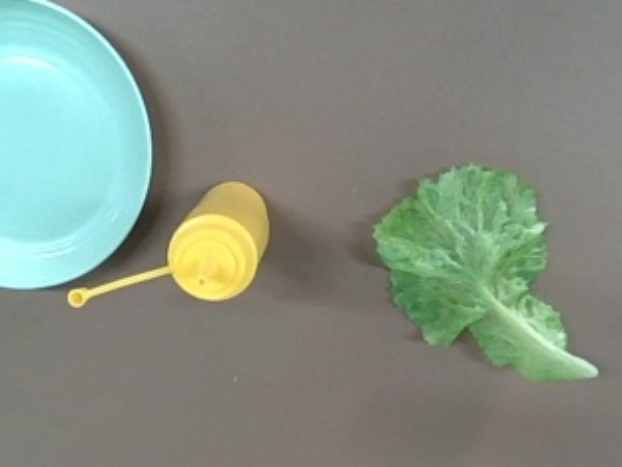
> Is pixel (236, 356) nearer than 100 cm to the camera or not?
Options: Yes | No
Yes
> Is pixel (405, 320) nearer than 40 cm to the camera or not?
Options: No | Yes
No
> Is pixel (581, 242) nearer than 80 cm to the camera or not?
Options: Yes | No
Yes
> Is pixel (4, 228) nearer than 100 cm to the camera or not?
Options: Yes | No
Yes
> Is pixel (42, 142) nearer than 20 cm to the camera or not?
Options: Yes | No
No
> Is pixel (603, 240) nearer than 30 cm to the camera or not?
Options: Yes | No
No
